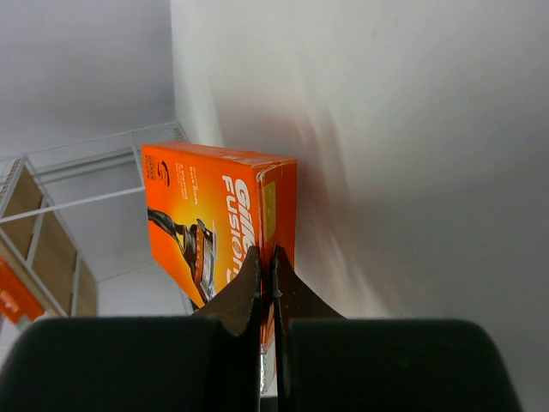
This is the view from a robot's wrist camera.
| Distance (the shelf located at x=51, y=231, the orange razor pack located at x=214, y=215) | 48.1 centimetres |
| the spot at pixel x=482, y=90 → the spot at pixel x=497, y=242 length | 3.3 centimetres |
| distance between the spot at pixel x=363, y=230 and the spot at pixel x=389, y=300 | 2.7 centimetres |
| distant one of the shelf located at x=51, y=231, the spot at pixel x=108, y=17 | The shelf located at x=51, y=231 |
| estimated 3D distance, the spot at pixel x=108, y=17 to the spot at pixel x=499, y=318 | 45.5 centimetres |
| the spot at pixel x=499, y=318 or the orange razor pack located at x=214, y=215 farther away | The orange razor pack located at x=214, y=215 |
| depth at the spot at pixel x=497, y=242 | 7.3 centimetres |
| distance from camera to the spot at pixel x=389, y=300 | 12.1 centimetres |
